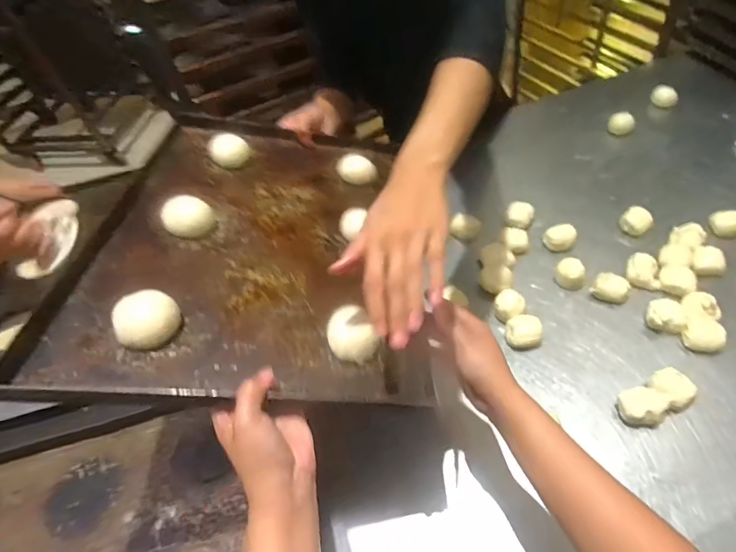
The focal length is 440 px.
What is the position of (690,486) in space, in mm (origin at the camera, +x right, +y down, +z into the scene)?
(435, 286, 550)

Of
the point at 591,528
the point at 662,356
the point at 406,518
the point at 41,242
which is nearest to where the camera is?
the point at 591,528

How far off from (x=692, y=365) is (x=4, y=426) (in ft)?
3.535

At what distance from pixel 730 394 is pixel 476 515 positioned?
42.5 cm

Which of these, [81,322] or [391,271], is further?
[81,322]

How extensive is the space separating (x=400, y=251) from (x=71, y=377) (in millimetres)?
317

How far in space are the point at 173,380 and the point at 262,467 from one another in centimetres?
12.6

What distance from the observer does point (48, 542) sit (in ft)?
2.031

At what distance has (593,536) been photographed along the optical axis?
1.219ft

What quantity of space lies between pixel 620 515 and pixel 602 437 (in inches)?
10.19

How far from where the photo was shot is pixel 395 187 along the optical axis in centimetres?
42.9

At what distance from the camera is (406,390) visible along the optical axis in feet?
1.503

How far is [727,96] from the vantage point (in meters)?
1.278

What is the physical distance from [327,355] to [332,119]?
57.8 cm

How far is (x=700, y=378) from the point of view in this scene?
2.063ft

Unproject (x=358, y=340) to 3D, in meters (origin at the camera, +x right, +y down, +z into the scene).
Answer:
(-0.007, 0.069, 0.478)

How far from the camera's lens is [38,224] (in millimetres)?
803

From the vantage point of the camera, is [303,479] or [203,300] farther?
[203,300]

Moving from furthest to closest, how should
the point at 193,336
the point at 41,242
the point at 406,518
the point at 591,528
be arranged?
the point at 41,242 > the point at 406,518 > the point at 193,336 > the point at 591,528

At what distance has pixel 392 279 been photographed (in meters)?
0.392

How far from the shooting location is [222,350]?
477mm

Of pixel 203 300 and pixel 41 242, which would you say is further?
pixel 41 242

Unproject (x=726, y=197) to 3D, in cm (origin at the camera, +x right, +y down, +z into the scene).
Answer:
(86.7, -19.0, 97.3)
